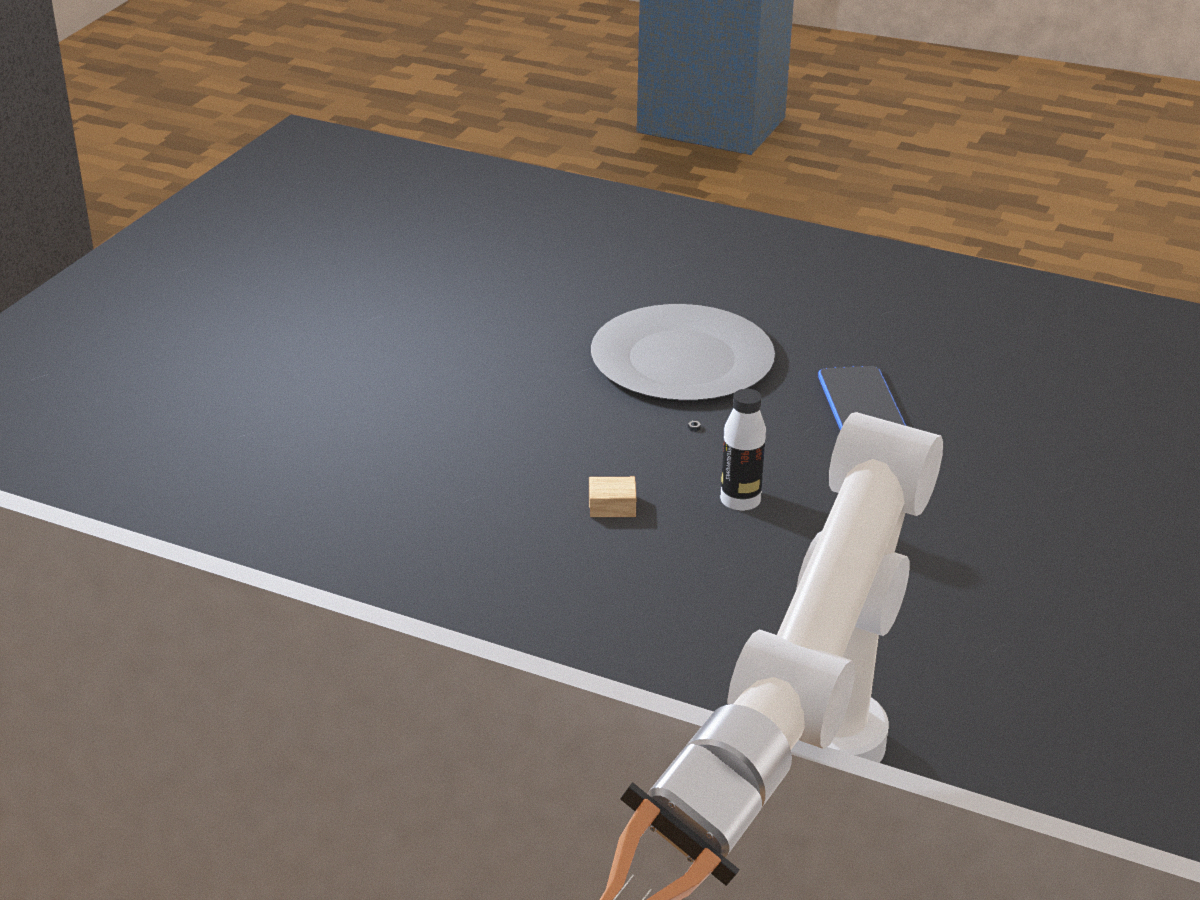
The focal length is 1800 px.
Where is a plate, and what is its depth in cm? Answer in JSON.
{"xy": [682, 351], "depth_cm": 225.3}
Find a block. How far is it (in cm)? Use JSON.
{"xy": [612, 497], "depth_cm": 195.7}
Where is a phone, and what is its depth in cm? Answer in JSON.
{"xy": [859, 393], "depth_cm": 216.9}
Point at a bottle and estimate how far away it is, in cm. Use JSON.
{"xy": [743, 452], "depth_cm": 194.0}
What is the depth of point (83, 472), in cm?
203.1
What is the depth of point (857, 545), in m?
1.471
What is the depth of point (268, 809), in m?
1.753
